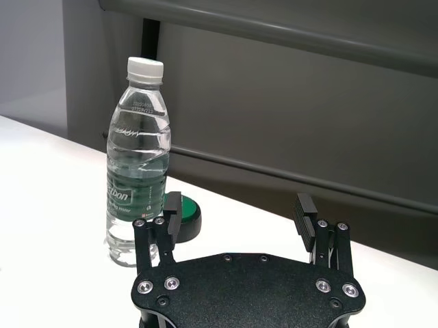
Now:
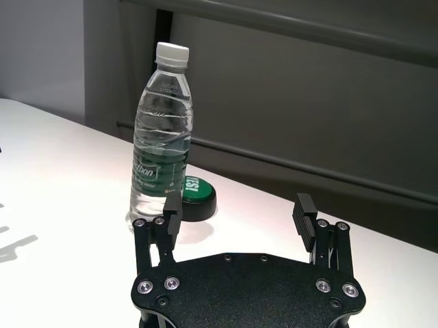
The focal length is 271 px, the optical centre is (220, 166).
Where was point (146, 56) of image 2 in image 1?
hidden
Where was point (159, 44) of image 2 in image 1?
[130, 59]
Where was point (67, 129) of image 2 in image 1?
[47, 143]
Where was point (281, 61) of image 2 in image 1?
[270, 70]
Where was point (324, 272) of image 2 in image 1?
on the gripper
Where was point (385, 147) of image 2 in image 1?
[377, 156]
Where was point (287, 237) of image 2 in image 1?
hidden
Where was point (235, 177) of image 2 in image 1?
[226, 187]
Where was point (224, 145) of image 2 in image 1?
[213, 157]
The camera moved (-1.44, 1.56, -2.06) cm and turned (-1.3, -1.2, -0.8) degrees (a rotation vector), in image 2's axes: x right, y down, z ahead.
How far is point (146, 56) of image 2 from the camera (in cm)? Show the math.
In image 1: hidden, so can't triangulate
Depth ≈ 87.5 cm
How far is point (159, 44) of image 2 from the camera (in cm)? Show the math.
In image 1: (130, 59)
Lens distortion: small
With the camera's turn undone = (130, 59) rotated by (1.3, 1.2, 0.8) degrees = (137, 51)
Shift in x = 137 − 159 = -22 px
Pixels from centre = 137 − 220 = -83 px
Depth = (focal length × move right − pixels from centre × move ahead) ÷ shift = (271 × (-1.44) − (-83) × (-2.06)) ÷ (-22) = (-390.24 − 170.98) ÷ (-22) = -561.22 ÷ (-22) = 25.5 cm
